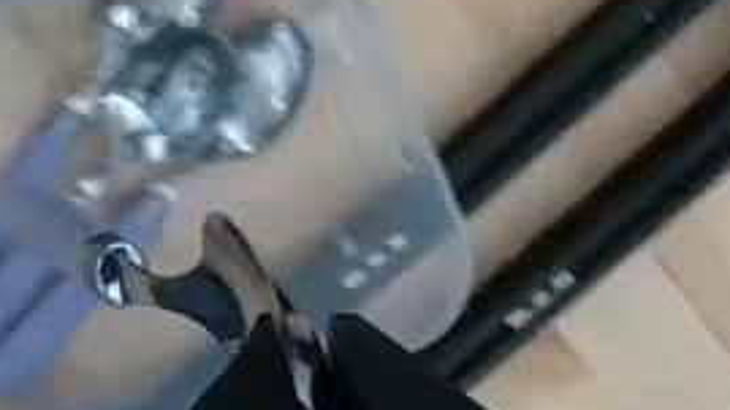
Behind the spot at (x=462, y=400), at a greater camera distance, sits the spot at (x=126, y=14), by 193 mm.
The nearer to the camera, of the black frame rail at (x=625, y=224) and the spot at (x=308, y=373), is the spot at (x=308, y=373).
The spot at (x=101, y=175) and the black frame rail at (x=625, y=224) are 186 mm apart.
The spot at (x=671, y=96) appears at a camera distance of 331 mm.
Along the camera's viewing axis, the spot at (x=308, y=115) is 303 mm out.
The range from the camera to the spot at (x=101, y=175) is 288 mm.
